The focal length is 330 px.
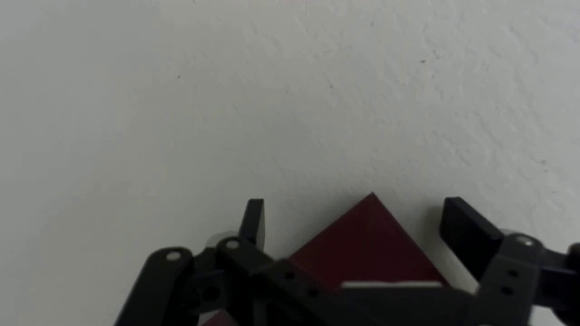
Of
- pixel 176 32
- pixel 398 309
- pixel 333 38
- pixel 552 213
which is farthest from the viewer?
pixel 176 32

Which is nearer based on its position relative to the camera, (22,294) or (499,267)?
(499,267)

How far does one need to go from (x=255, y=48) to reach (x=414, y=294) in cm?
15.5

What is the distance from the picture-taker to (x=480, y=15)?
166 mm

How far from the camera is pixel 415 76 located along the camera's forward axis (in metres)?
0.171

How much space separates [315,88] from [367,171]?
54 millimetres

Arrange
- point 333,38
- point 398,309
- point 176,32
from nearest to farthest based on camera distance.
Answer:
1. point 398,309
2. point 333,38
3. point 176,32

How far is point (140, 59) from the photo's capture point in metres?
0.212

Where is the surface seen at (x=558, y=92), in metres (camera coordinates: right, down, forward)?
(0.124, -0.034, 0.155)

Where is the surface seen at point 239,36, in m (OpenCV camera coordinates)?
(-0.030, -0.076, 0.197)

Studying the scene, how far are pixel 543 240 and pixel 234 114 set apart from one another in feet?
0.543

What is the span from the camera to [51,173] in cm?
21.9

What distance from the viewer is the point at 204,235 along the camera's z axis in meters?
0.190

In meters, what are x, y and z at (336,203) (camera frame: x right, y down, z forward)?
(0.024, 0.020, 0.174)

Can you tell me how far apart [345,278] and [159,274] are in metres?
0.093

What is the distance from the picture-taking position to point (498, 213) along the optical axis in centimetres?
15.6

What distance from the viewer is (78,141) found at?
0.712ft

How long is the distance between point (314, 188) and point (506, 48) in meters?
0.116

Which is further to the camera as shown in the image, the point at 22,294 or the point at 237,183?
the point at 22,294

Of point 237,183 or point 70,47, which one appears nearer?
point 237,183

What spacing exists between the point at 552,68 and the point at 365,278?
0.433 ft

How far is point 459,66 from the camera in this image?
0.166 meters

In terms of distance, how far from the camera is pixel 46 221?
217 millimetres
